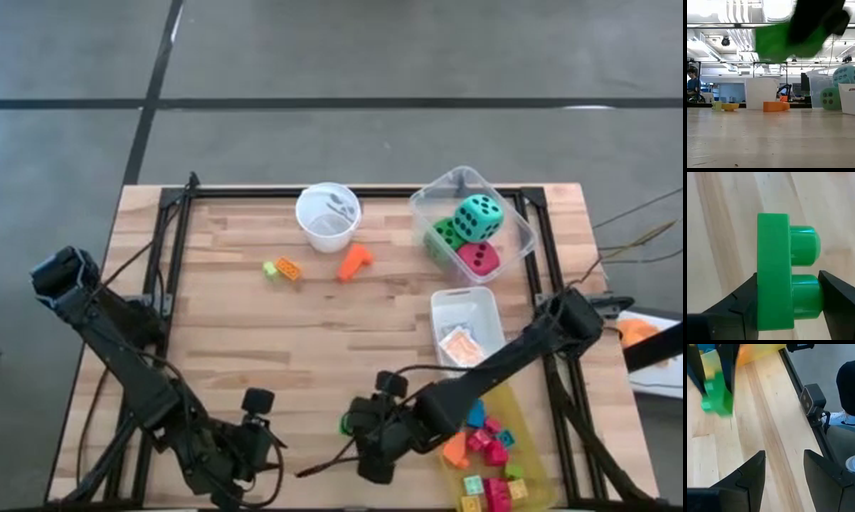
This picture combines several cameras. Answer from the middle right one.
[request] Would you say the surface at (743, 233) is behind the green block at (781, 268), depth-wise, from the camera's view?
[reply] Yes
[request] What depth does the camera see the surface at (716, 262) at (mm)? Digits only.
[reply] 201
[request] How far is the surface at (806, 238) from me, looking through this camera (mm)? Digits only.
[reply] 95
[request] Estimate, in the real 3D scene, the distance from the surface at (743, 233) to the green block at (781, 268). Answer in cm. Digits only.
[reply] 12.7
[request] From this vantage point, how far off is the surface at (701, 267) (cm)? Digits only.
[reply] 20.3
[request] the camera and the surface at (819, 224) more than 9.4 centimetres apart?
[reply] Yes
